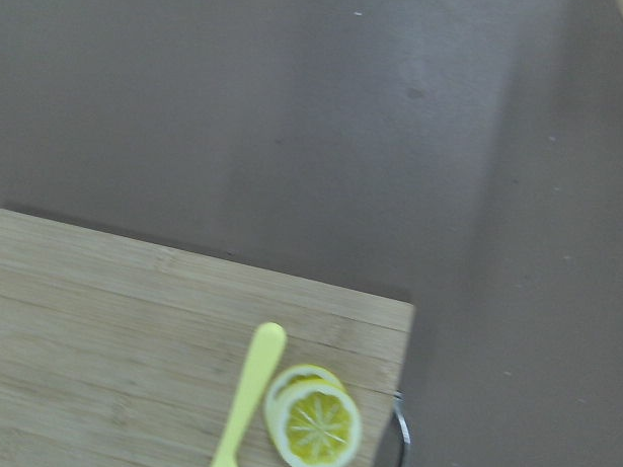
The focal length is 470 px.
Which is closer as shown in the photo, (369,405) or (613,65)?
(369,405)

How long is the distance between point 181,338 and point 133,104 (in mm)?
192

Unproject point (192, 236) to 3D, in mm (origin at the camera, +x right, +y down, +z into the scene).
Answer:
(-92, 2, 365)

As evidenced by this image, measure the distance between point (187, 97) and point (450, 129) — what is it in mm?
210

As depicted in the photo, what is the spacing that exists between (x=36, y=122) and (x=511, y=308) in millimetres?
402

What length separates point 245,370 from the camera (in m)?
0.329

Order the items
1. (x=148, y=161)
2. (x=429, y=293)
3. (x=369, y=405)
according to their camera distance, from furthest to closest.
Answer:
(x=148, y=161), (x=429, y=293), (x=369, y=405)

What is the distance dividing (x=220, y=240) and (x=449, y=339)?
18.8 centimetres

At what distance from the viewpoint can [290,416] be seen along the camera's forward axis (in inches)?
12.39

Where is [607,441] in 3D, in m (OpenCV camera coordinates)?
(0.211, 0.148, 0.334)

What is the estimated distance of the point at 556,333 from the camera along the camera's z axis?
1.128 feet

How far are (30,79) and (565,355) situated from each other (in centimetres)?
47.3

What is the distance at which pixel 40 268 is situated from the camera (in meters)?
0.351

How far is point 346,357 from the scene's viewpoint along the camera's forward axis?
0.332m

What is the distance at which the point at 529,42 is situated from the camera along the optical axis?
369mm

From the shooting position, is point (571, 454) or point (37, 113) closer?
point (571, 454)

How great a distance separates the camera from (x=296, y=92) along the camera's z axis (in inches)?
14.73

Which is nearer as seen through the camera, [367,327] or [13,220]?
[367,327]

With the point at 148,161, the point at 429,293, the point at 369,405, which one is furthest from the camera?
the point at 148,161

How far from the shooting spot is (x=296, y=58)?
377 millimetres

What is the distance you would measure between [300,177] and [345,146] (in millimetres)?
43

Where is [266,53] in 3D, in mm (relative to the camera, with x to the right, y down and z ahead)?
(-36, -146, 379)

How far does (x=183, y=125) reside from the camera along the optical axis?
14.80 inches
